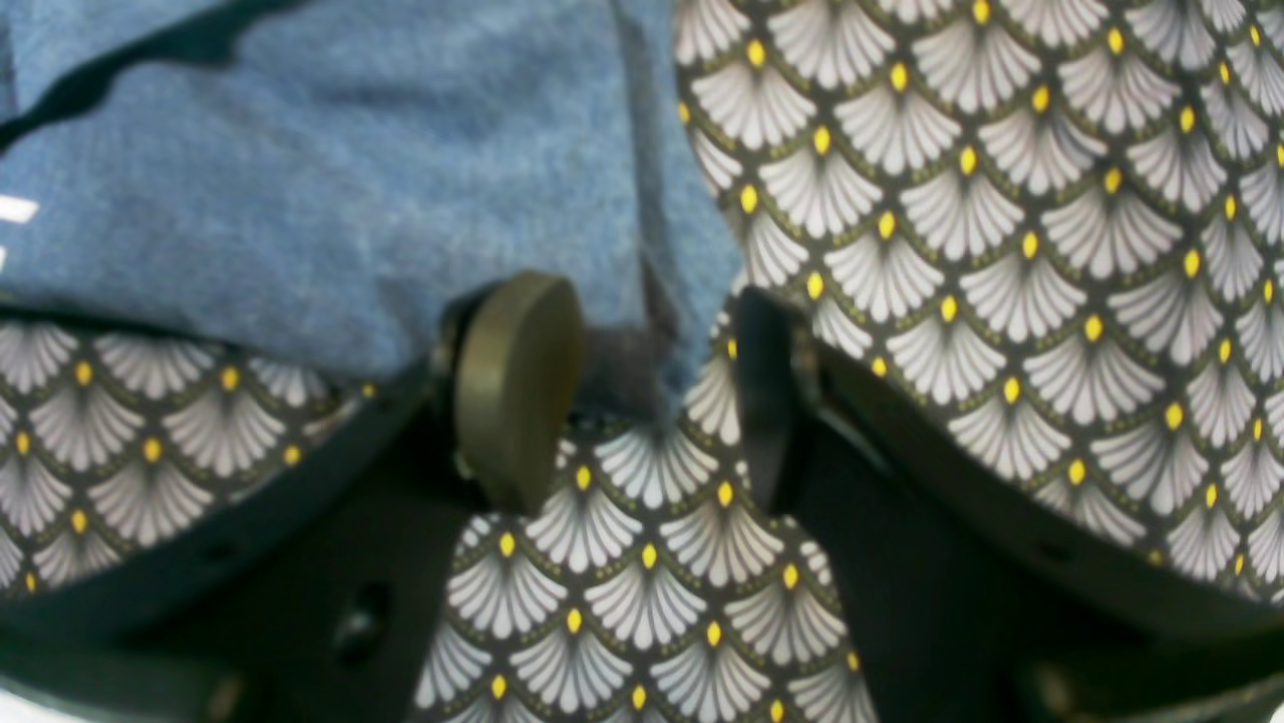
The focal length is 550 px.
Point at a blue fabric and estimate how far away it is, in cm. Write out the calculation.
Position in the image: (425, 147)
Edge pixels: (40, 209), (715, 209)
Span in the image = 715 − 40 = 675 px
Real span ≈ 16.3 cm
Distance = focal length × real span ÷ span in the image = 550 × 16.3 ÷ 675 = 13.3 cm
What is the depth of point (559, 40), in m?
0.129
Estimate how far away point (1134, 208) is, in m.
0.149
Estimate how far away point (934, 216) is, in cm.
14.9
